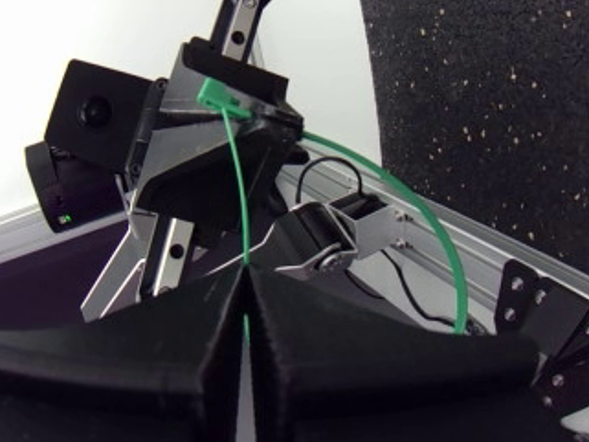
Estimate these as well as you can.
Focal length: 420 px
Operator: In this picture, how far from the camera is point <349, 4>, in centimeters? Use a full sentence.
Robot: From where the picture was taken, point <349, 4> is about 47.0 centimeters away.
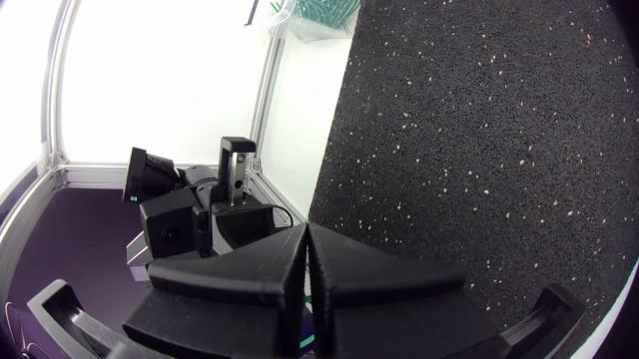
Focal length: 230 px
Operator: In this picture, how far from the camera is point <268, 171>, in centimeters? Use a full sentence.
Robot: From where the picture was taken, point <268, 171> is about 73.0 centimeters away.
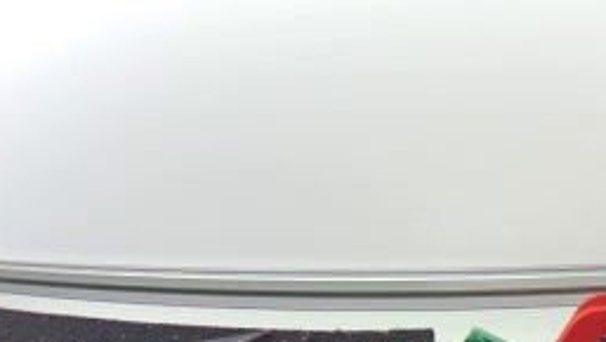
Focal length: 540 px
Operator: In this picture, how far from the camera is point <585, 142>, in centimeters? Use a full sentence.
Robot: From where the picture was taken, point <585, 142> is about 55.8 centimeters away.
